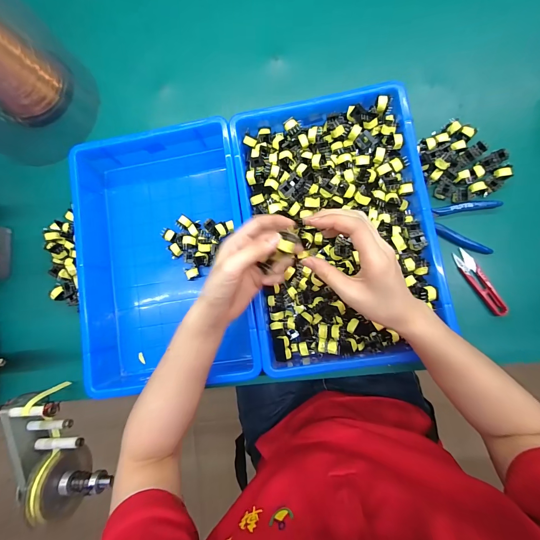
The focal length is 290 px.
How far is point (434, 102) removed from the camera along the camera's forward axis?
0.443m

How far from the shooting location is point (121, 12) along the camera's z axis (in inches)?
19.09

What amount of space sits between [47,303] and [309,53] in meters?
0.651

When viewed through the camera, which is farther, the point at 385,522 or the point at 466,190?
the point at 466,190

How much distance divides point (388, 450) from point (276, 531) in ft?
0.496

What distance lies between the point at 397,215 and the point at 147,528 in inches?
16.96

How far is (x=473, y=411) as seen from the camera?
0.319 meters

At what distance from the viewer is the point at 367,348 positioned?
379 millimetres

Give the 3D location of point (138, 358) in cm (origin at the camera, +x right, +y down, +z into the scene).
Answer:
(-20.5, 13.7, 45.0)

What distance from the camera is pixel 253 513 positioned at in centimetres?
26.8

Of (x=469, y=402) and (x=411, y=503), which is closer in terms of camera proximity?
(x=411, y=503)

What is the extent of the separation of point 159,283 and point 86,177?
19.2 centimetres

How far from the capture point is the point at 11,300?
19.35 inches

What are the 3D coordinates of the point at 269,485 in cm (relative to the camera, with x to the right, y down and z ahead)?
(0.0, 22.4, 30.0)

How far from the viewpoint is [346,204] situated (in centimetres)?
40.0

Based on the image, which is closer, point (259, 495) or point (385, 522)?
point (385, 522)

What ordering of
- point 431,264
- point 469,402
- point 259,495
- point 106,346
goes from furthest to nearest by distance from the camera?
1. point 106,346
2. point 431,264
3. point 469,402
4. point 259,495

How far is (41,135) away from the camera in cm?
49.9

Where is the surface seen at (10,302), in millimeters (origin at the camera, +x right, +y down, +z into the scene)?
(-441, 55, 491)

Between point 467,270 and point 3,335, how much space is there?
2.414 ft

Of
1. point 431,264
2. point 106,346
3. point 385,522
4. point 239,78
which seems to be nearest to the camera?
point 385,522

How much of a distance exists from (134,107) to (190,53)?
136mm

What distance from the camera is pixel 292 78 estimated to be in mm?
511
